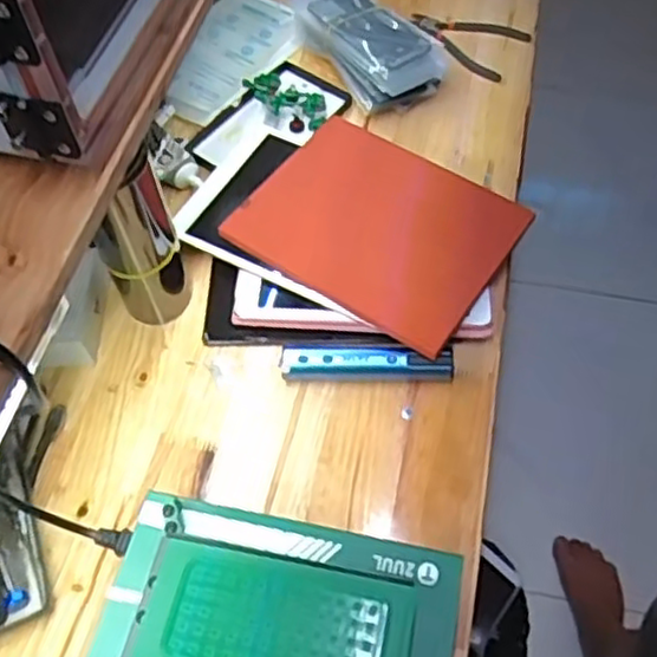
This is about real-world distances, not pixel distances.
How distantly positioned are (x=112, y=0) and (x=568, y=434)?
3.738 feet

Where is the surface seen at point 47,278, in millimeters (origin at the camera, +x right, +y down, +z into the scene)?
(-149, -28, 426)

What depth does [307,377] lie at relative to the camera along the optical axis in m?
0.70

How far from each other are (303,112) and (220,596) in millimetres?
522

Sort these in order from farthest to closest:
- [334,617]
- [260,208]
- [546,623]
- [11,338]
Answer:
[546,623] > [260,208] > [334,617] > [11,338]

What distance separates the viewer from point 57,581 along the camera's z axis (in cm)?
63.5

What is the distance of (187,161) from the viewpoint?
81.5 cm

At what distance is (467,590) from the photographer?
636 millimetres

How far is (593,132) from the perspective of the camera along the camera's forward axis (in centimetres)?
214.1

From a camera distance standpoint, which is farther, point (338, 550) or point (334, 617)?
point (338, 550)

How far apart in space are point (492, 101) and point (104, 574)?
61.4 centimetres

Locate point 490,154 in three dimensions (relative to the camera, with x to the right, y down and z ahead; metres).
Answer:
(0.177, -0.190, 0.825)

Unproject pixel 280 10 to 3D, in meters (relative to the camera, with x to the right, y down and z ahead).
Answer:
(-0.059, -0.388, 0.916)

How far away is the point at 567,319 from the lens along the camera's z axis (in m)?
1.47

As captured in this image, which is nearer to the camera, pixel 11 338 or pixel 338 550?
pixel 11 338

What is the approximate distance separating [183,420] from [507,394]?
82.5 centimetres

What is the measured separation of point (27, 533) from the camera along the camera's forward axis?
0.64m

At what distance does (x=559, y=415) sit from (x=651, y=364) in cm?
19.8

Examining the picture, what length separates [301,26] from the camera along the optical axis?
86.5 cm

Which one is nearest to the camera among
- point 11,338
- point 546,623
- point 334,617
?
point 11,338

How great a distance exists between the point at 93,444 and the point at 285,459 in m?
0.16

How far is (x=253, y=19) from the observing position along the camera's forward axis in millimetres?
910

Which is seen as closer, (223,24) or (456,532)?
(456,532)
